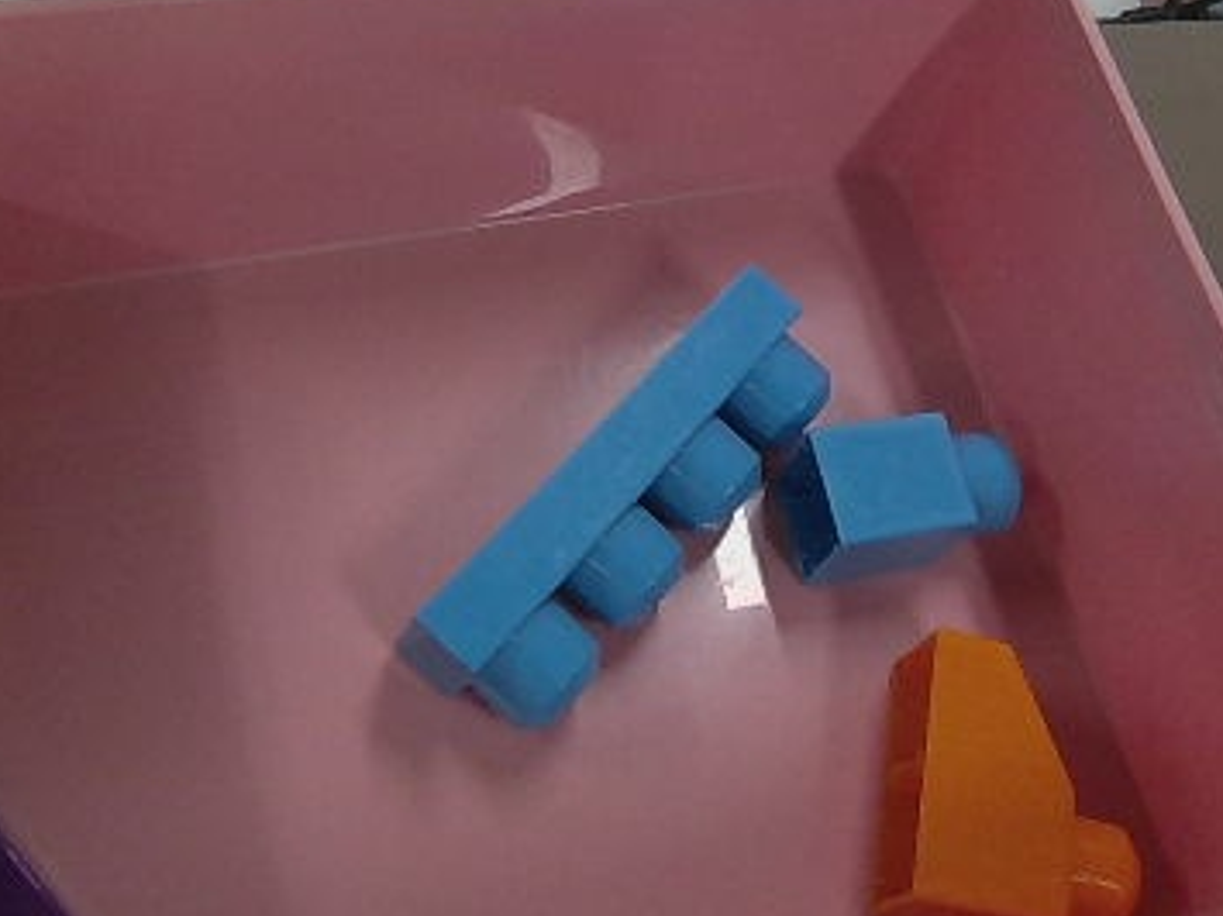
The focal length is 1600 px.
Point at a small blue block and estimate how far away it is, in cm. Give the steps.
Position in the image: (880, 494)
Edges: (783, 515), (1016, 468)
Span in the image = √((1016 - 783)² + (515 - 468)²) = 238 px
Real span ≈ 6.1 cm
Distance from the camera = focal length × real span / span in the image = 1600 × 6.1 / 238 = 41.0 cm
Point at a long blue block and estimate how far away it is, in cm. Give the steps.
Position in the image: (673, 456)
Edges: (466, 687), (794, 343)
Span in the image = √((794 - 466)² + (687 - 343)²) = 475 px
Real span ≈ 12.0 cm
Distance from the camera = focal length × real span / span in the image = 1600 × 12.0 / 475 = 40.4 cm
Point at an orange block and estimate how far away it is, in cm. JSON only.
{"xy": [990, 852], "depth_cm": 36.1}
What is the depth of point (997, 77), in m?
0.42
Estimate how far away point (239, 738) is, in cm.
36.3
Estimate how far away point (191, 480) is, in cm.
38.8
